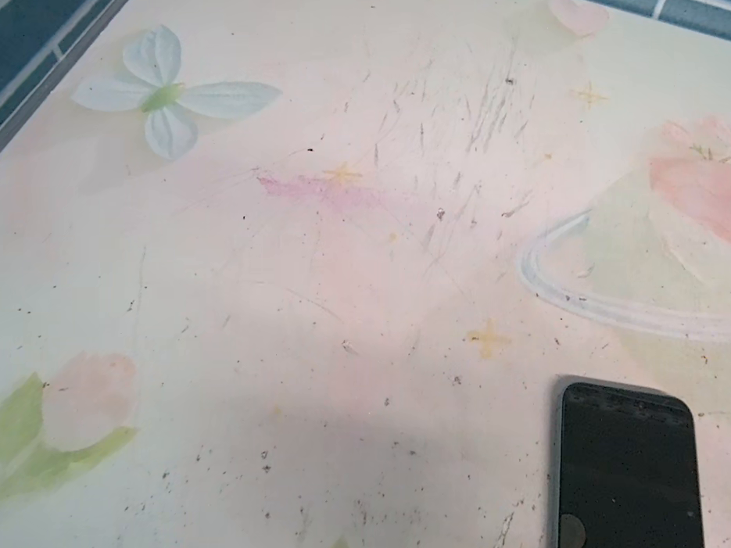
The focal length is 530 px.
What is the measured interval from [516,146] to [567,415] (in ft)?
0.63

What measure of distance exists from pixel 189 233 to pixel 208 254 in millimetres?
18

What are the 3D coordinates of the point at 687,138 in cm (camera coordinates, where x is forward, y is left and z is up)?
(36.9, -24.2, 9.6)

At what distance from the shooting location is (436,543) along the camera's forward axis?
0.23m

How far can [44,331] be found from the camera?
0.981 ft

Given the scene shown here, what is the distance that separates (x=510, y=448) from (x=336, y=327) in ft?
0.36

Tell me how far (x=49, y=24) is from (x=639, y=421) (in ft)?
1.62

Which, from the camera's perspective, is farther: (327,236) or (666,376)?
(327,236)

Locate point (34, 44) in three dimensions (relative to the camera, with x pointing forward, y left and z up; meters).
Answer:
(0.469, 0.229, 0.150)

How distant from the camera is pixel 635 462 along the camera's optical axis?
22.9 cm

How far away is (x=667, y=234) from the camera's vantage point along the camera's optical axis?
31.9 cm

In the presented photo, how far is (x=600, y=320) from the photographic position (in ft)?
0.94

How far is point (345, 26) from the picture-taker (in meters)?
0.44

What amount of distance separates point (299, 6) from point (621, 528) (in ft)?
1.35

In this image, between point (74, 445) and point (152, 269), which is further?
point (152, 269)

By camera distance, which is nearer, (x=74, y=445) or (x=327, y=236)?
(x=74, y=445)

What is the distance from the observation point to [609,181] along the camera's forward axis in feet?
1.14

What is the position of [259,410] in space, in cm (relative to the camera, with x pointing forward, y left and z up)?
(26.8, 4.9, -6.3)

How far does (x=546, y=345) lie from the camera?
278mm

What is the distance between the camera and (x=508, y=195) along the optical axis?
341 millimetres

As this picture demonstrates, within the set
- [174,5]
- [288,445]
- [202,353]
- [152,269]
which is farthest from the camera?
[174,5]

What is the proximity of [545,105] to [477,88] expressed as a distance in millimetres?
52

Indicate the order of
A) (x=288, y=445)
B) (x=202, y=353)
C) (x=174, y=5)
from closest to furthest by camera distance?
(x=288, y=445) < (x=202, y=353) < (x=174, y=5)
